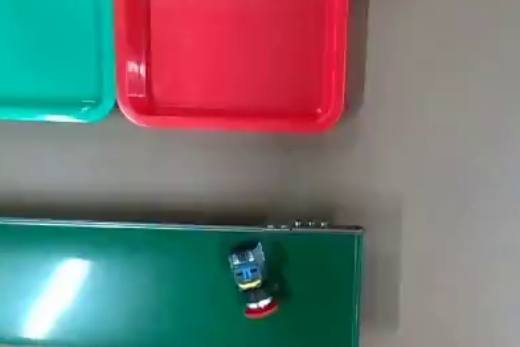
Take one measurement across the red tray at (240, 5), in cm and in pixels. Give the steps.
Actual span: about 26.0 cm
Opposite edges: (115, 5), (347, 5)
Span in the image = 347 - 115 = 232 px
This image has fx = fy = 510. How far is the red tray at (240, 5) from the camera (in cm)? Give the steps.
Depth = focal length * actual span / span in the image = 510 * 26.0 / 232 = 57.2 cm
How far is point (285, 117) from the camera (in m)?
0.600
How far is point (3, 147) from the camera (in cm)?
63.7
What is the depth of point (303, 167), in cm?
62.8
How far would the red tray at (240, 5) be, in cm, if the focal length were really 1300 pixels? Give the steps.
Depth = focal length * actual span / span in the image = 1300 * 26.0 / 232 = 145.7 cm
